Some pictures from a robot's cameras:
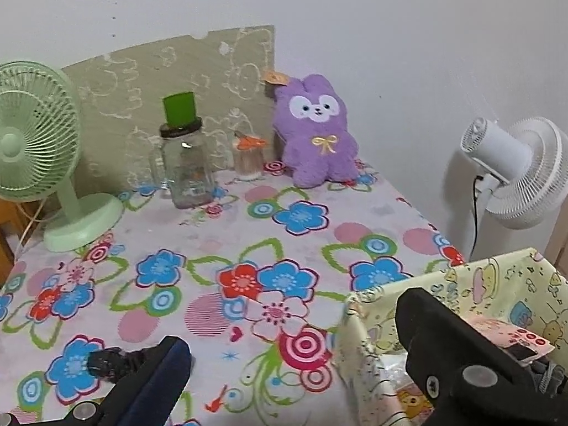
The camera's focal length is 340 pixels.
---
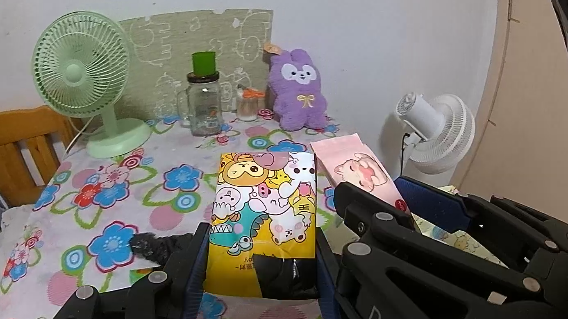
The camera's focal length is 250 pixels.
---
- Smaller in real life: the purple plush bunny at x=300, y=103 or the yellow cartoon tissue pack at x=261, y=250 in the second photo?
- The yellow cartoon tissue pack
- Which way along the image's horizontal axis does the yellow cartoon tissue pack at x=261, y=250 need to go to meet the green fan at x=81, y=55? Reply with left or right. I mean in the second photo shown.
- Left
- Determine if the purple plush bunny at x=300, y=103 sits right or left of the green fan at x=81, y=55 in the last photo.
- Right
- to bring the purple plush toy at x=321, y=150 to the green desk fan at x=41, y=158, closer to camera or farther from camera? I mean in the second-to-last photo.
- Closer
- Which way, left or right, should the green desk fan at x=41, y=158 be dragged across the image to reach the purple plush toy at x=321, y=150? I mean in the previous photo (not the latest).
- Right
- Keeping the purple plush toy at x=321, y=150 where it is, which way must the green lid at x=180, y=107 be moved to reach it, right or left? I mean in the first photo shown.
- Right
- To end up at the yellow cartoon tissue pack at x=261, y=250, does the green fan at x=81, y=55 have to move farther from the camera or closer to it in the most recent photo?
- Closer
